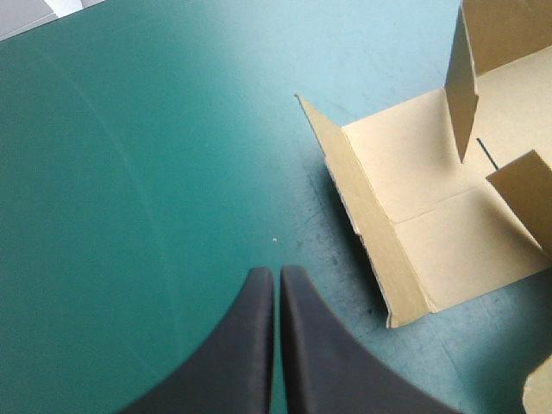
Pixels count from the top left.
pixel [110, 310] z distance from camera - 39.2 centimetres.
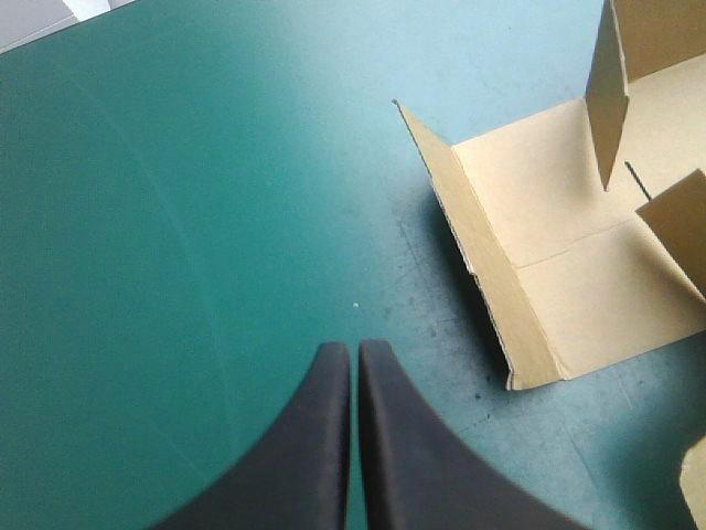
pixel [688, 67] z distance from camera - 39.5 centimetres.
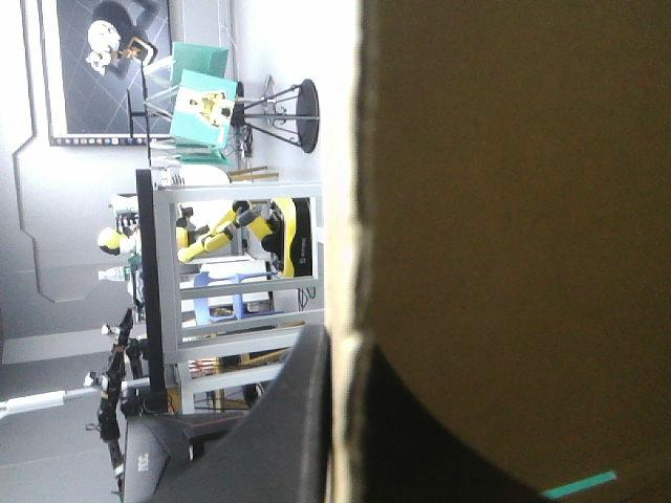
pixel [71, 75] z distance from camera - 536.1 centimetres.
